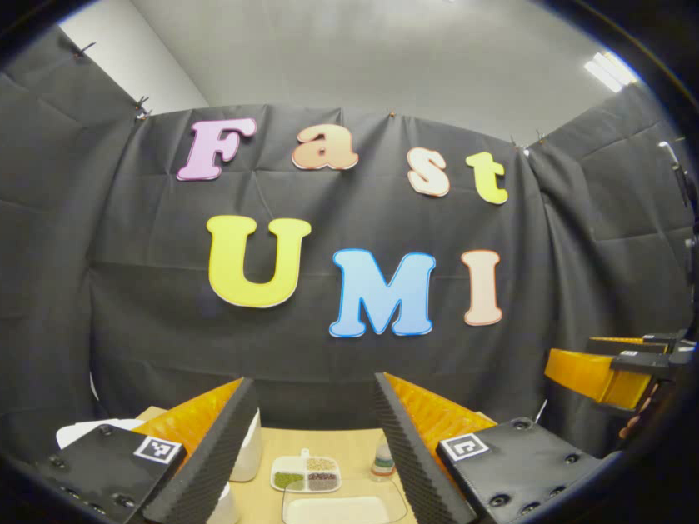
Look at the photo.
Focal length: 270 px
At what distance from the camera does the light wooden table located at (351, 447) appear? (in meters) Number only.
0.624
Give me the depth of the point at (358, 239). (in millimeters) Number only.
905
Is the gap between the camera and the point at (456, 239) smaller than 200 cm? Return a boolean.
true
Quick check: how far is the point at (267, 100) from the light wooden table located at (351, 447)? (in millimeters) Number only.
3052
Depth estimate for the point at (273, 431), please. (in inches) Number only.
27.4
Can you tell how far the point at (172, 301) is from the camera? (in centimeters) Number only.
75.3
